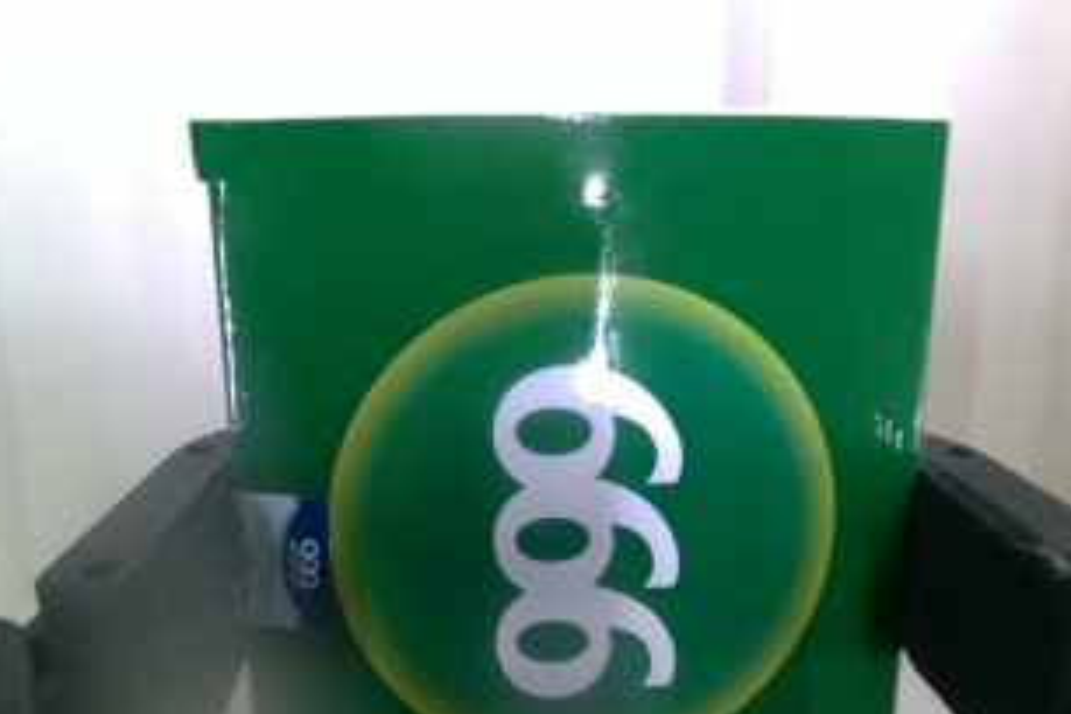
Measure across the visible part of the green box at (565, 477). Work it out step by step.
Real size ≈ 7.3 cm
Endpoints: (239, 477), (915, 477)
Apparent size = 915 - 239 = 676 px
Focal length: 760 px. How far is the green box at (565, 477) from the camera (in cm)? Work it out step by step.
Distance from the camera = focal length × real size / apparent size = 760 × 7.3 / 676 = 8.2 cm
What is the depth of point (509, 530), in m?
0.080
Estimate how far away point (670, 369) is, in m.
0.077
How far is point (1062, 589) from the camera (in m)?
0.065
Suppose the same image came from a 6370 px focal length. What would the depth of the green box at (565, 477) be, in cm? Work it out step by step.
Distance from the camera = focal length × real size / apparent size = 6370 × 7.3 / 676 = 68.8 cm
